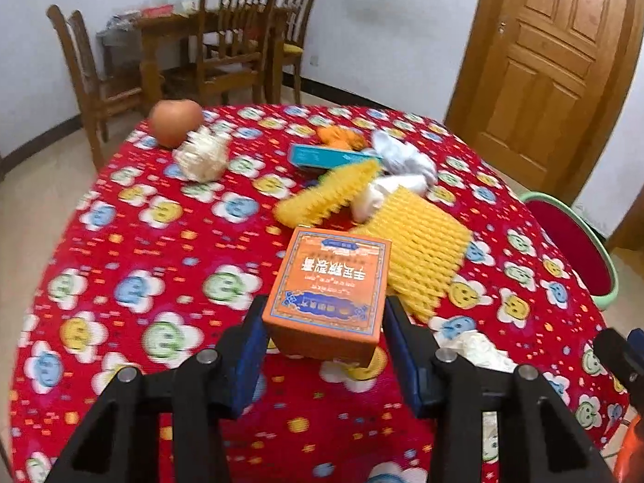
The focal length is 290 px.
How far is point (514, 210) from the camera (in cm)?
31.0
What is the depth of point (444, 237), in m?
0.20
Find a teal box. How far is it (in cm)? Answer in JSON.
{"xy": [304, 155], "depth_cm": 27.0}
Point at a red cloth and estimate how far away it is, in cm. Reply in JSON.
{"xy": [149, 238], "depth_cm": 20.7}
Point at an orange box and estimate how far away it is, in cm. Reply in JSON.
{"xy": [324, 307], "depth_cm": 10.2}
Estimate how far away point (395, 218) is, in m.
0.20
